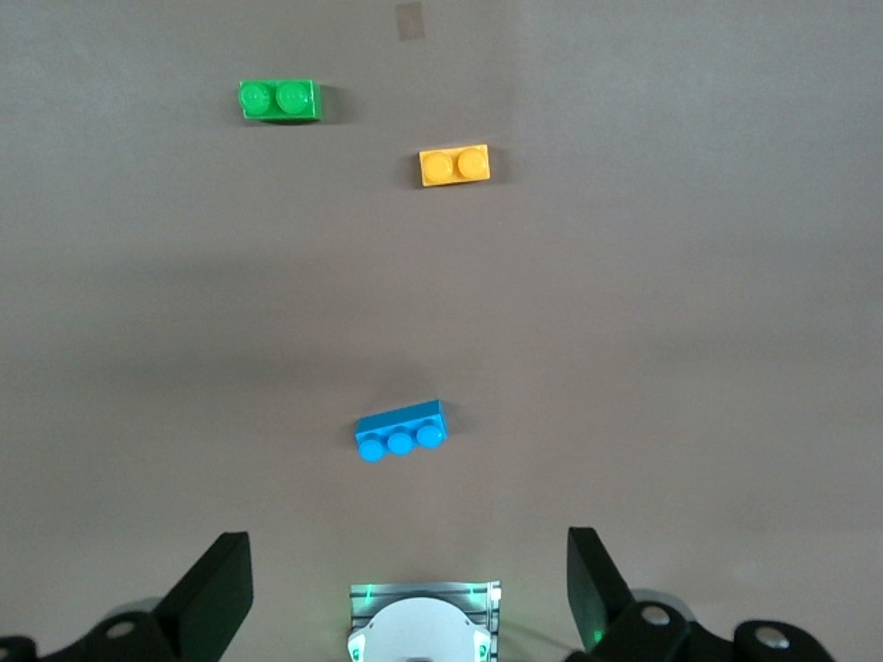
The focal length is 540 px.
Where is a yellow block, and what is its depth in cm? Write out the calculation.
Pixel: (455, 164)
Opposite edges: (420, 169), (489, 161)
Apparent span = √((489 - 420)² + (169 - 161)²) = 69 px
Real span ≈ 6.3 cm
Depth = focal length · real span / apparent span = 540 · 6.3 / 69 = 49.3 cm
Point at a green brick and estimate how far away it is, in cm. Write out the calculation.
Pixel: (265, 99)
Opposite edges: (239, 100), (320, 100)
Apparent span = 320 - 239 = 81 px
Real span ≈ 6.9 cm
Depth = focal length · real span / apparent span = 540 · 6.9 / 81 = 46.0 cm
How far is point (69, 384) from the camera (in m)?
0.584
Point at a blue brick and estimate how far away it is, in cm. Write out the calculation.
Pixel: (411, 426)
Opposite edges: (357, 442), (444, 421)
Apparent span = √((444 - 357)² + (442 - 421)²) = 89 px
Real span ≈ 9.5 cm
Depth = focal length · real span / apparent span = 540 · 9.5 / 89 = 57.6 cm
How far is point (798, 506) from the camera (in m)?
0.680
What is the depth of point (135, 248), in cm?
53.8
